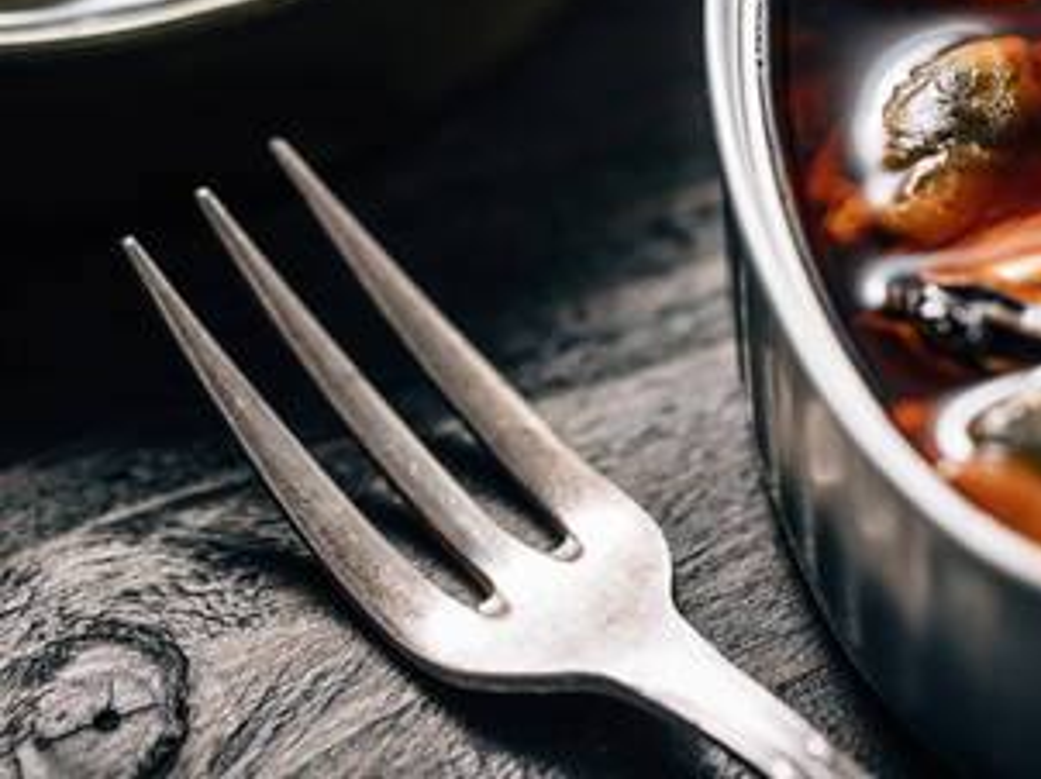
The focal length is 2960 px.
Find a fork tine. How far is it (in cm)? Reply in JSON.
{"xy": [305, 484], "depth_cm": 22.4}
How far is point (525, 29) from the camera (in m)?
0.258
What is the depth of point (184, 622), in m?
0.229
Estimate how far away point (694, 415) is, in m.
0.240
